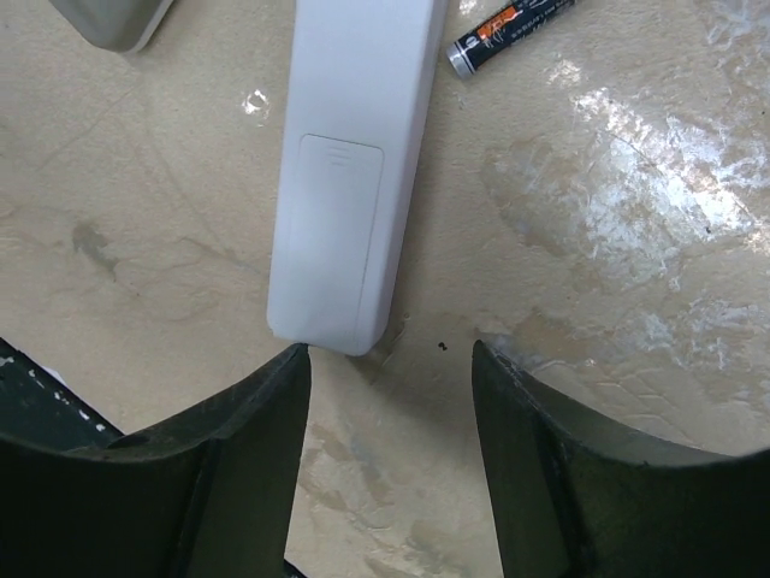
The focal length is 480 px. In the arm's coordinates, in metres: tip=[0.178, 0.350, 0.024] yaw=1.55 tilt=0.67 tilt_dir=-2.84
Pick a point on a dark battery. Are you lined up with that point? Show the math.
Dark battery: pixel (466, 60)
Spot straight below the gripper: (400, 339)
Error right in the picture ≈ 0.021 m
Error up in the picture ≈ 0.083 m
Picture right, in the arm's axes = (cos(yaw), sin(yaw)) = (cos(1.55), sin(1.55)) = (0.021, 1.000)
Picture up, in the arm's axes = (-sin(yaw), cos(yaw)) = (-1.000, 0.021)
Move = error right * picture right + error up * picture up = 0.021 * (0.021, 1.000) + 0.083 * (-1.000, 0.021) = (-0.083, 0.023) m
Goal = tip + move = (0.178, 0.350) + (-0.083, 0.023) = (0.095, 0.373) m
Distance to move = sqrt((-0.083)^2 + 0.023^2) = 0.086 m
Lined up (within 0.02 m)? 0.086 >= 0.02, so no
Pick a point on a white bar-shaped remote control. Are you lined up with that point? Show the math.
White bar-shaped remote control: pixel (365, 54)
Spot straight below the gripper: (400, 339)
Error right in the picture ≈ -0.003 m
Error up in the picture ≈ 0.084 m
Picture right, in the arm's axes = (cos(yaw), sin(yaw)) = (cos(1.55), sin(1.55)) = (0.021, 1.000)
Picture up, in the arm's axes = (-sin(yaw), cos(yaw)) = (-1.000, 0.021)
Move = error right * picture right + error up * picture up = -0.003 * (0.021, 1.000) + 0.084 * (-1.000, 0.021) = (-0.084, -0.001) m
Goal = tip + move = (0.178, 0.350) + (-0.084, -0.001) = (0.094, 0.349) m
Distance to move = sqrt((-0.084)^2 + (-0.001)^2) = 0.084 m
Lined up (within 0.02 m)? 0.084 >= 0.02, so no
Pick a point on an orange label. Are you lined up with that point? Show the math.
Orange label: pixel (496, 23)
Spot straight below the gripper: (400, 339)
Error right in the picture ≈ 0.029 m
Error up in the picture ≈ 0.092 m
Picture right, in the arm's axes = (cos(yaw), sin(yaw)) = (cos(1.55), sin(1.55)) = (0.021, 1.000)
Picture up, in the arm's axes = (-sin(yaw), cos(yaw)) = (-1.000, 0.021)
Move = error right * picture right + error up * picture up = 0.029 * (0.021, 1.000) + 0.092 * (-1.000, 0.021) = (-0.091, 0.031) m
Goal = tip + move = (0.178, 0.350) + (-0.091, 0.031) = (0.087, 0.381) m
Distance to move = sqrt((-0.091)^2 + 0.031^2) = 0.096 m
Lined up (within 0.02 m)? 0.096 >= 0.02, so no
